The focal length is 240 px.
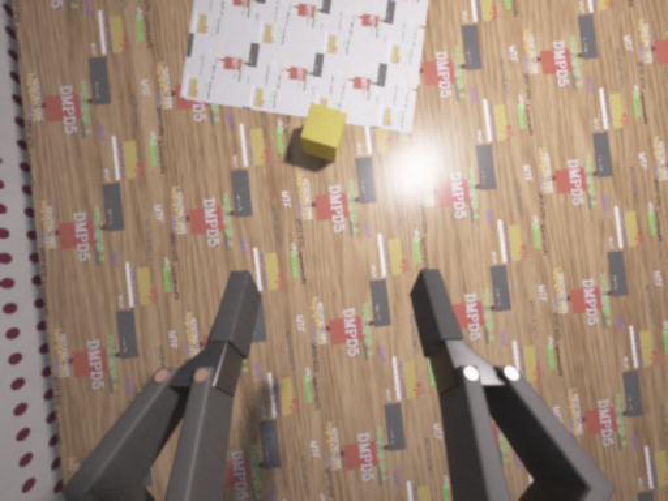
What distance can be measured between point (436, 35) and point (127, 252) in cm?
48.3

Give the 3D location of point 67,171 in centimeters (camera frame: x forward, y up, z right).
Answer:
(30.2, 9.8, -33.1)

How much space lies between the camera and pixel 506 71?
321 mm

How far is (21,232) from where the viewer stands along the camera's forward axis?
0.406m

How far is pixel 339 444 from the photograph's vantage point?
30.8cm

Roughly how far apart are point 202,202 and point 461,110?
35.4cm

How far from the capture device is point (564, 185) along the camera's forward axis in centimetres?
32.1

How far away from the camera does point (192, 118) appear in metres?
0.308

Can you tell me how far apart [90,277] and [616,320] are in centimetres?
67.7

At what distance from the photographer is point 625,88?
12.82 inches

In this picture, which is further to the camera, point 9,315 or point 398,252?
point 9,315

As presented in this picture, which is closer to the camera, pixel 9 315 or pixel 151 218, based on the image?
pixel 151 218

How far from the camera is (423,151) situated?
0.316 meters

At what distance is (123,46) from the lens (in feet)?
1.004

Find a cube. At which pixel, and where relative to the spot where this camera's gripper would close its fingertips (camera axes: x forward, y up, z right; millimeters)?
[322, 131], offset (136, 151, -13)

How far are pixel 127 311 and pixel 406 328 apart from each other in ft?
1.151

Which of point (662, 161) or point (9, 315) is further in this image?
point (9, 315)

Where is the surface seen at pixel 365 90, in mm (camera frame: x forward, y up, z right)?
(315, 206, 41)
